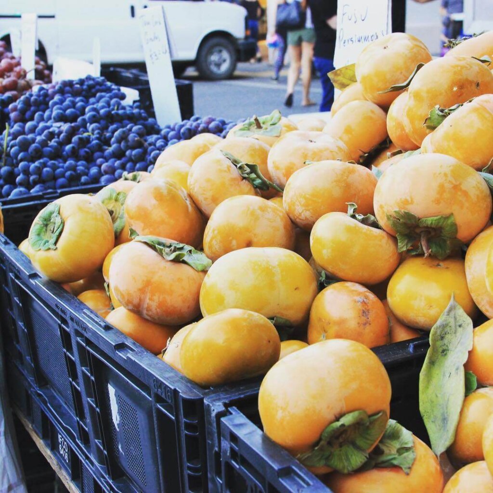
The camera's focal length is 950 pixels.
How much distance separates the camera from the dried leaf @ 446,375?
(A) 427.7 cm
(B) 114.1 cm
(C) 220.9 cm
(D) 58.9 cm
D
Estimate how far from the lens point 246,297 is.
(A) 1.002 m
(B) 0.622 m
B
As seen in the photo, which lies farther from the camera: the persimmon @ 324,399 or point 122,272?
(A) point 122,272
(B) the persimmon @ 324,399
A
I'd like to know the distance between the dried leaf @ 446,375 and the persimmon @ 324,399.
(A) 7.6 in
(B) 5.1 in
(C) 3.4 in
C
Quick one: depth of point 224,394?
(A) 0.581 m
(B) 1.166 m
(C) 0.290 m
A
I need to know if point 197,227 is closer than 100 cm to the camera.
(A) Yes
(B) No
A
